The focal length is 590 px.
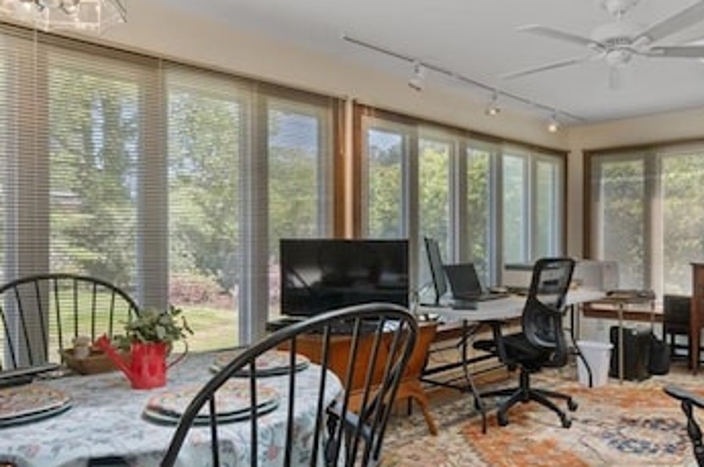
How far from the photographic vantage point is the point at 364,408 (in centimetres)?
135

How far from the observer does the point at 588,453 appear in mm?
3167

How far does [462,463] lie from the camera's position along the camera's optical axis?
3.08 meters

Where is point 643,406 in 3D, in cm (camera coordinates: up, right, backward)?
(-124, 208, -401)

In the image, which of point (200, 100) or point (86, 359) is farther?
point (200, 100)

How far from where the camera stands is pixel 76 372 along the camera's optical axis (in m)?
2.13

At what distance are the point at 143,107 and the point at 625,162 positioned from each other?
4870mm

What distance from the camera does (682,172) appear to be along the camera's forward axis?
5604 mm

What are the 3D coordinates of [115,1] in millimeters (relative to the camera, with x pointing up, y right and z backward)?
(815, -824, -2139)

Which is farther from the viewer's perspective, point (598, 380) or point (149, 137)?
point (598, 380)

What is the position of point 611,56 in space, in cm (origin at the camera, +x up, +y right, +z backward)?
(99, 145, -318)

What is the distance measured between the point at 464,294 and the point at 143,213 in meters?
2.41

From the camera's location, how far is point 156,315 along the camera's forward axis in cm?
187

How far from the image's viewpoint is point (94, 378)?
6.69 feet

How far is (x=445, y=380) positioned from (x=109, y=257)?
2.86 meters

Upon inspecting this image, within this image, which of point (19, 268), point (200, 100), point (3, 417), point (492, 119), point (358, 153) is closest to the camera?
point (3, 417)

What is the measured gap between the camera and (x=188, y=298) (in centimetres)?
348

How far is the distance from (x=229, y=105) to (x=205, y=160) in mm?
407

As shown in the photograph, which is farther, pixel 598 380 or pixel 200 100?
pixel 598 380

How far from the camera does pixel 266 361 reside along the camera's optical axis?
2040 millimetres

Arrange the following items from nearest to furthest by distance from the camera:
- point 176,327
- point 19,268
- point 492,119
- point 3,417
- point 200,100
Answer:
point 3,417 → point 176,327 → point 19,268 → point 200,100 → point 492,119

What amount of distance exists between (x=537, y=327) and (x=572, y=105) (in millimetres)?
2634

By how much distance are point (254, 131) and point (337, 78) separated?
84cm
